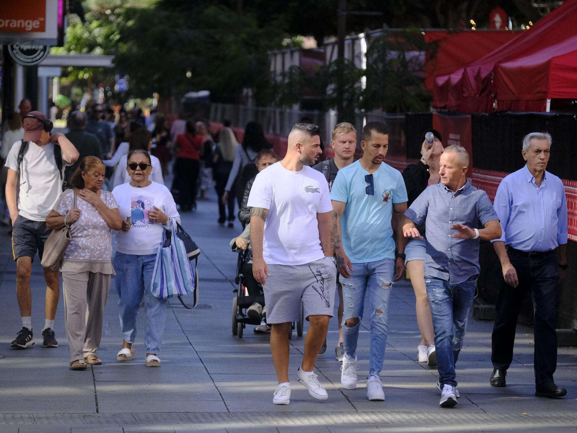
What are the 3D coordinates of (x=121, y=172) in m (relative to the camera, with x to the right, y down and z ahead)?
(-1.63, -0.43, 18.79)

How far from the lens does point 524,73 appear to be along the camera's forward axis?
2078cm

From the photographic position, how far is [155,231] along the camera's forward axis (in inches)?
576

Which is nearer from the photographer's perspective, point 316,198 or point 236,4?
point 316,198

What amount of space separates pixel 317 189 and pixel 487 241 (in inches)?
350

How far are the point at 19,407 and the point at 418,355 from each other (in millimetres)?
4548

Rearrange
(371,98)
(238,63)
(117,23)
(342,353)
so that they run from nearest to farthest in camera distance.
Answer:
(342,353), (371,98), (238,63), (117,23)

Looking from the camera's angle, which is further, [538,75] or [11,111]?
[11,111]

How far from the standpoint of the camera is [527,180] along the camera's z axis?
13.5 metres

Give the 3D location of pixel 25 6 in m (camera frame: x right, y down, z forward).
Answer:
(-3.55, -2.84, 25.93)

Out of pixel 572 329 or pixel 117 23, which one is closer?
pixel 572 329

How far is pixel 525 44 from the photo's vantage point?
24.4 metres

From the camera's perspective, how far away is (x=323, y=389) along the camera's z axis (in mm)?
12697

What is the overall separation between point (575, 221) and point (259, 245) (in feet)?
18.2

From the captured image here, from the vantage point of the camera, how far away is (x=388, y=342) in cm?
1701

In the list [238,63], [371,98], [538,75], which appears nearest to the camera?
[538,75]

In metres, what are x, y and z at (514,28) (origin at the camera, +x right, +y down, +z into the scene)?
(4.81, -4.00, 41.07)

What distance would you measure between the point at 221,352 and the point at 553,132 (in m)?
3.96

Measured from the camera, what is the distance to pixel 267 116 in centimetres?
5522

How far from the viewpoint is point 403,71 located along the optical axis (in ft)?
108

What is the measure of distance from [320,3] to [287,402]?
2124 inches

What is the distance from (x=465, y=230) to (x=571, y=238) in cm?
500

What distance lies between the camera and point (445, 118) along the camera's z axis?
947 inches
